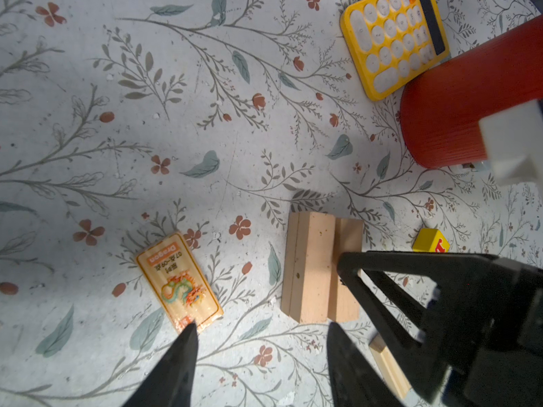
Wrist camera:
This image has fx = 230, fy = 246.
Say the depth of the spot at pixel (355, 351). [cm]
7.8 centimetres
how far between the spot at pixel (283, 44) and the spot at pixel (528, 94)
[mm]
190 millimetres
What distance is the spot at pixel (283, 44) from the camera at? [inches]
7.7 inches
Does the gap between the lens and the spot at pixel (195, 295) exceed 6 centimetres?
yes
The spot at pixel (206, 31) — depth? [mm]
165 millimetres
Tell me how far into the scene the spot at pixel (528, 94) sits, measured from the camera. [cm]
18.4 centimetres
